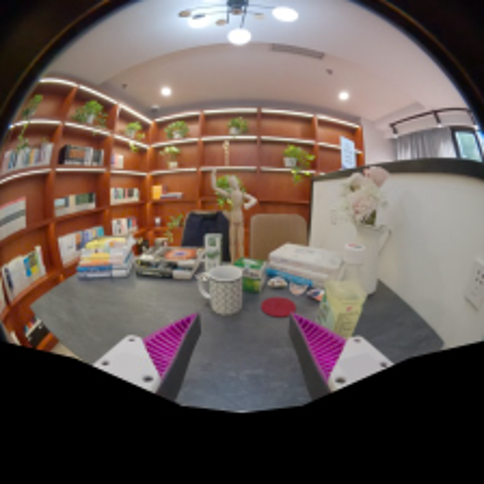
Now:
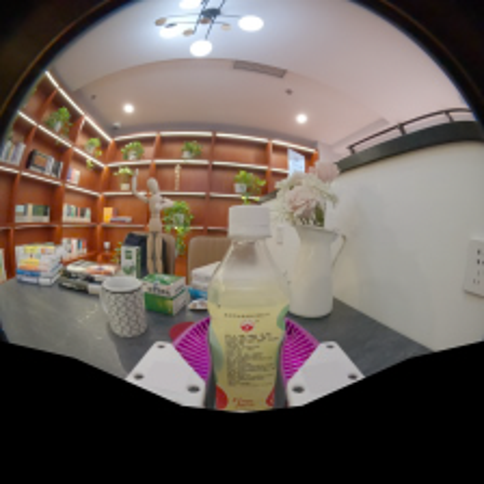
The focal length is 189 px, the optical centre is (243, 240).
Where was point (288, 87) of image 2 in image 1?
[328, 67]
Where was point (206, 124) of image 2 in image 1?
[250, 101]
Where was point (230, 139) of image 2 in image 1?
[275, 114]
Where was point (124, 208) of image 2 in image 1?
[173, 184]
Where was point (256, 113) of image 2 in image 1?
[298, 90]
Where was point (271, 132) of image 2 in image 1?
[315, 107]
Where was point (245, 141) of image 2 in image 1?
[290, 116]
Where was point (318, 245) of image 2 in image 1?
[371, 239]
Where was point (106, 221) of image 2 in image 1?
[156, 198]
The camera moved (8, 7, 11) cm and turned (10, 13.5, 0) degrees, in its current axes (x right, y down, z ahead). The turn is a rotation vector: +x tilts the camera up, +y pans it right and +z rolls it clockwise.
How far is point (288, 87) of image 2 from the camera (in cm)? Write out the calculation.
Match in image 1: (328, 67)
Lens distortion: too large to triangulate
Depth by eye ~ 143.3 cm
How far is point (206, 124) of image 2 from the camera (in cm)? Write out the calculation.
Match in image 1: (250, 101)
Lens distortion: too large to triangulate
Depth by eye ~ 221.5 cm
